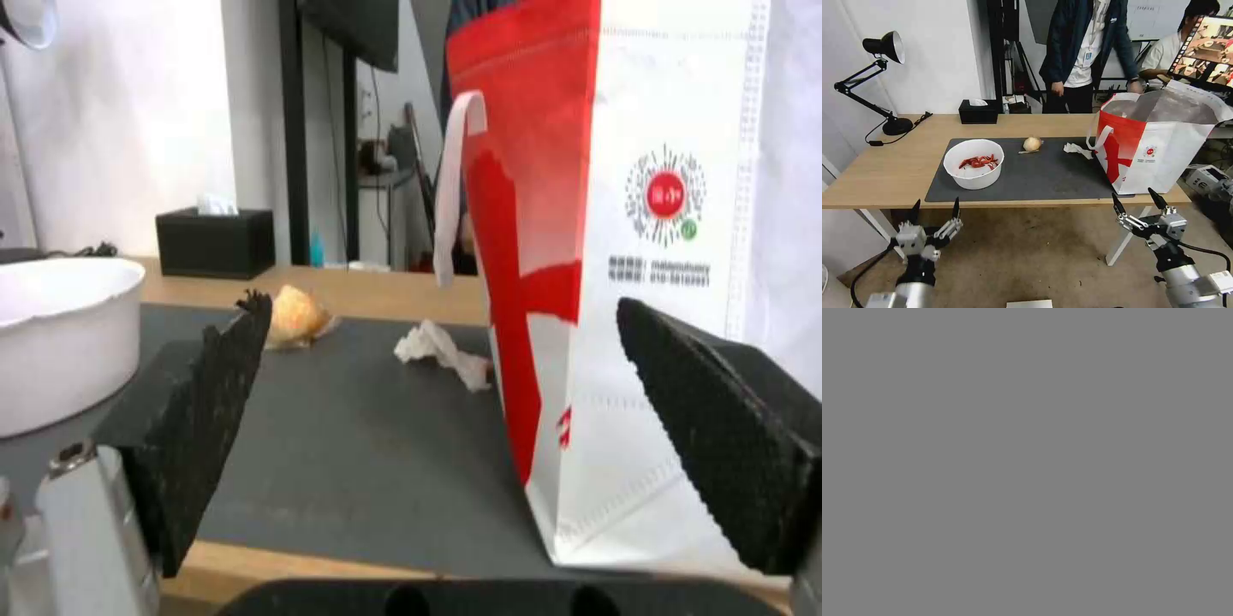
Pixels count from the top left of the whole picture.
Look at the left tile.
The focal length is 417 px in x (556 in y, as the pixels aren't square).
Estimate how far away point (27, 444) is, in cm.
39.2
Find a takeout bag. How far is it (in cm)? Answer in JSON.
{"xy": [616, 283], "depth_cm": 25.8}
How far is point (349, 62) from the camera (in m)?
1.44
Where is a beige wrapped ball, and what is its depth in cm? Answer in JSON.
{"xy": [295, 317], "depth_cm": 56.6}
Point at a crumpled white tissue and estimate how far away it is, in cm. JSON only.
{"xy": [440, 351], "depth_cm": 52.3}
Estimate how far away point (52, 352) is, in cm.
39.5
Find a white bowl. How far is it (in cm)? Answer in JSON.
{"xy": [61, 331], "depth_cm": 39.5}
